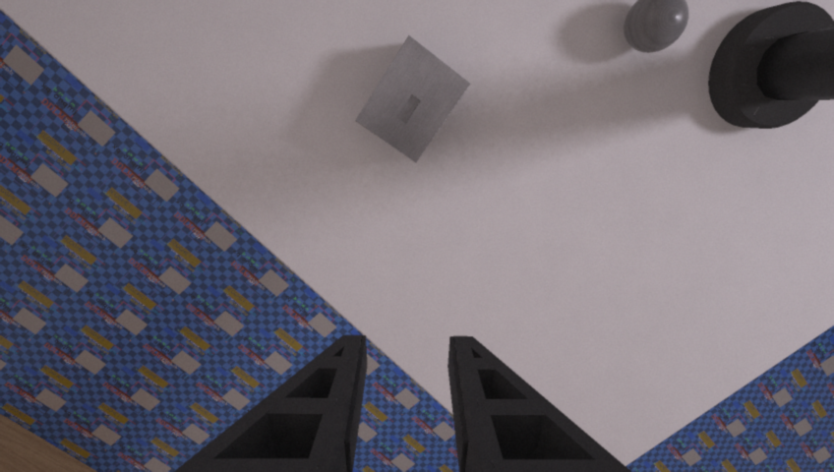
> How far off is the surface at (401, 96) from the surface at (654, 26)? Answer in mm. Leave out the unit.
177
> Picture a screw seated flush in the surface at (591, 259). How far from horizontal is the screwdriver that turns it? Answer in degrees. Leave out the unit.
90
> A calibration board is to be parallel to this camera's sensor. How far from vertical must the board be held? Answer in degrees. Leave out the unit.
71
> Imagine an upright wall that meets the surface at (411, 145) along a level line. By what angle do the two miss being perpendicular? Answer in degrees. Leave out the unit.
0
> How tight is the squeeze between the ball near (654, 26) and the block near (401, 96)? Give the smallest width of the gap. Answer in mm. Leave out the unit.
120
